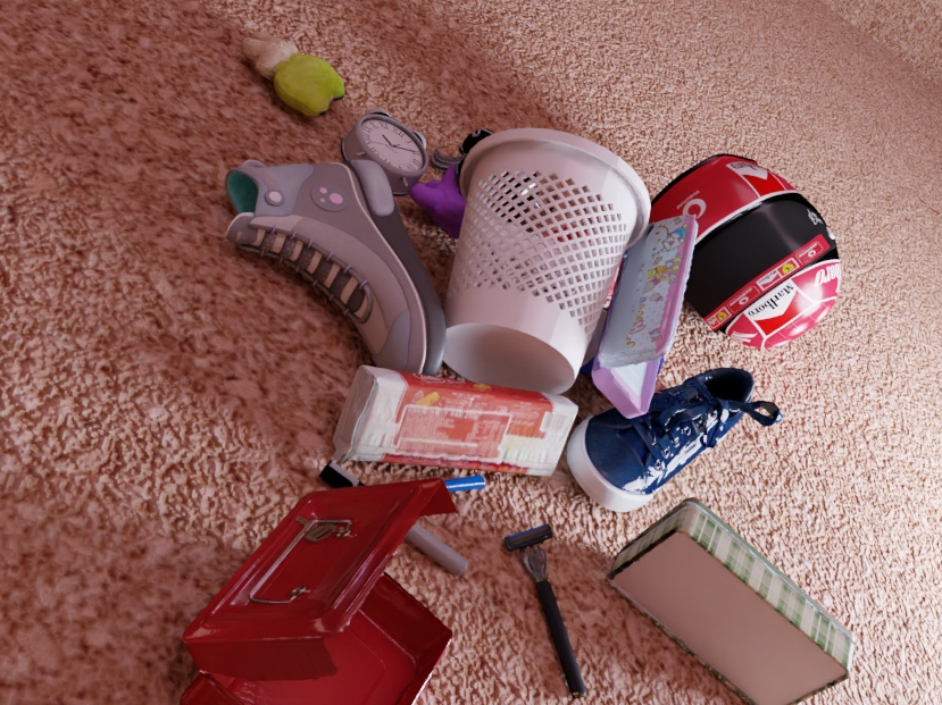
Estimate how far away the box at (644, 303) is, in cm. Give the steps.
Edge pixels: (684, 214), (622, 416)
True size ≈ 21.2 cm
Apparent size = √((684 - 622)² + (416 - 214)²) = 211 px
Focal length ≈ 1040 px
Distance = focal length × true size / apparent size = 1040 × 21.2 / 211 = 104.5 cm
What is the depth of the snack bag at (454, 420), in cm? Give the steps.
Edge pixels: (342, 412), (570, 430)
True size ≈ 19.9 cm
Apparent size = √((570 - 342)² + (430 - 412)²) = 229 px
Distance = focal length × true size / apparent size = 1040 × 19.9 / 229 = 90.4 cm
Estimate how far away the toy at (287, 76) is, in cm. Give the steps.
Edge pixels: (248, 36), (325, 112)
True size ≈ 11.7 cm
Apparent size = √((325 - 248)² + (112 - 36)²) = 108 px
Distance = focal length × true size / apparent size = 1040 × 11.7 / 108 = 112.7 cm
